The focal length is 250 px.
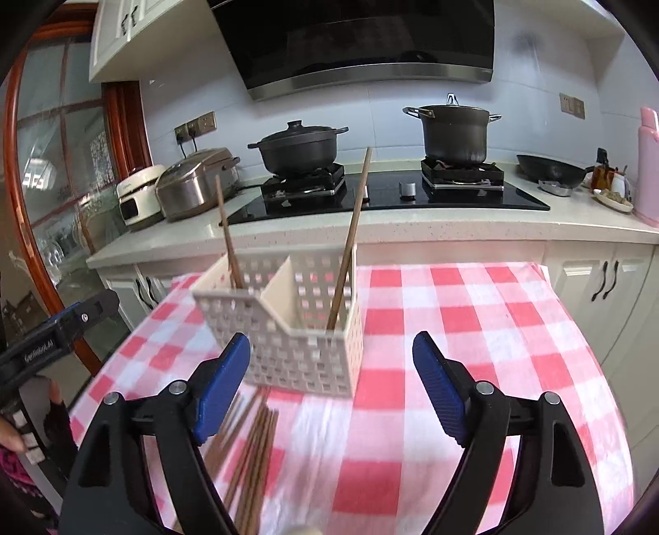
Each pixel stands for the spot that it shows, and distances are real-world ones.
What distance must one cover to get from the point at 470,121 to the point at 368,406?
2.120 ft

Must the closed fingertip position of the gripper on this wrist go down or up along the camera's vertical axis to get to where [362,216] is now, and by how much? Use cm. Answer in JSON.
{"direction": "up", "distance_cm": 14.2}

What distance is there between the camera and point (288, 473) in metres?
0.183

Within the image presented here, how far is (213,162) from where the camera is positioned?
758mm

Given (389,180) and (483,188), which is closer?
(483,188)

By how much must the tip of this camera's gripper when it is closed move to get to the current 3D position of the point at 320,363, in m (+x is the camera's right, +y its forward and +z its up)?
(-0.011, 0.093, -0.047)

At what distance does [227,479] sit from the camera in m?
0.173

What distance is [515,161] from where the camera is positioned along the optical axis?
0.779 metres

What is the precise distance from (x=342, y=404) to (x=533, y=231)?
17.88 inches

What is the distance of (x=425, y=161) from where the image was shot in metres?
0.676

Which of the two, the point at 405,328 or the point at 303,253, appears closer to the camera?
the point at 303,253

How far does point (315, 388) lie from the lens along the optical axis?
250 mm

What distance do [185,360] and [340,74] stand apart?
0.925 m

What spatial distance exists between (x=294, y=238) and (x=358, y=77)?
665 mm

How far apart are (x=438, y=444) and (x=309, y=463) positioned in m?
0.124

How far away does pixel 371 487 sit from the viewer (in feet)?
0.531

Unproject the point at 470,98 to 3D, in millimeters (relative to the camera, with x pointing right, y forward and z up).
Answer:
(535, 699, 668)

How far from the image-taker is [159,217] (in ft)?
2.814

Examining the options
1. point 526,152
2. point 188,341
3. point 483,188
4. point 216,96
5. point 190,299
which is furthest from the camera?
point 216,96

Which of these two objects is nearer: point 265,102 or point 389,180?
point 389,180

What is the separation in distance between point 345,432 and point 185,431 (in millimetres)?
206

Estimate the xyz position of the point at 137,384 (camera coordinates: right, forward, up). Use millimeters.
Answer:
(-305, 286, -176)

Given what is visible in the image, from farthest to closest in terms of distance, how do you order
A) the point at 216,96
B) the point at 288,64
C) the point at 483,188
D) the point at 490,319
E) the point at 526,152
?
1. the point at 216,96
2. the point at 526,152
3. the point at 288,64
4. the point at 483,188
5. the point at 490,319

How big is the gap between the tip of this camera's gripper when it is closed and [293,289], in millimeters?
149

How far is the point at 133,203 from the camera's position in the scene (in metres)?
0.763

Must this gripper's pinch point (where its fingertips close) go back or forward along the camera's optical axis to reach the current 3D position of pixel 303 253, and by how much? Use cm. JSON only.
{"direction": "forward", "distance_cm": 12.7}

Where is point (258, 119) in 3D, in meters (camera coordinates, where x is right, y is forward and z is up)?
(-0.300, 0.892, 0.637)
